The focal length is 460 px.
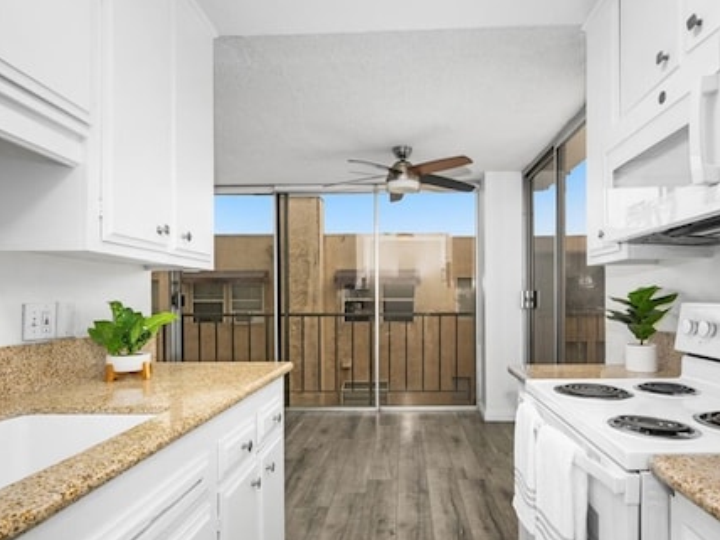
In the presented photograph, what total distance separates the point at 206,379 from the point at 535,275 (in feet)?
11.4

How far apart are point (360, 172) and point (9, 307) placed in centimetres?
351

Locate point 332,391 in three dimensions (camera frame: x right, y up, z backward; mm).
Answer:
(-302, -1400, -5266)

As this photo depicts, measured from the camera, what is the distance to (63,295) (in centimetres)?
172

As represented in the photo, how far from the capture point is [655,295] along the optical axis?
195cm

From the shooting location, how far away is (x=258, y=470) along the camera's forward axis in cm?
168

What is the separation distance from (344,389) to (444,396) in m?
1.15

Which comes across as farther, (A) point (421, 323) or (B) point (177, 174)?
(A) point (421, 323)

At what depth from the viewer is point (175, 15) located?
1892 mm

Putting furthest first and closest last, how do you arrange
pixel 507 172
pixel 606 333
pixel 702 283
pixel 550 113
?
pixel 507 172 > pixel 550 113 > pixel 606 333 > pixel 702 283

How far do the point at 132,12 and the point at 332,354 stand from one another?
4.14 meters

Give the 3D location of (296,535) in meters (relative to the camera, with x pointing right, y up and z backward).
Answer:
(-0.31, -1.34, -2.28)

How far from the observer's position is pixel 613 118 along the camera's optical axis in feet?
5.61

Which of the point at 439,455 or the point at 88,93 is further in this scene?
the point at 439,455

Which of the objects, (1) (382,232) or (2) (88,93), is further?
(1) (382,232)

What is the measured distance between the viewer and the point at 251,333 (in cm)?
546

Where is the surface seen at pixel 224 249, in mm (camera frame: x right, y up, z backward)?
(-1565, 216, -5625)

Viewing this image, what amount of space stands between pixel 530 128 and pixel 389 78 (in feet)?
4.28

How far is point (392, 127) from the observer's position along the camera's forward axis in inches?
137

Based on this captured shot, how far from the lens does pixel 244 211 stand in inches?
210

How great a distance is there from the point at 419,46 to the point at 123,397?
2.11 metres

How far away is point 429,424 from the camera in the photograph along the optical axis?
170 inches

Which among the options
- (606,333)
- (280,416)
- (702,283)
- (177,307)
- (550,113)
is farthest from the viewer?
(177,307)
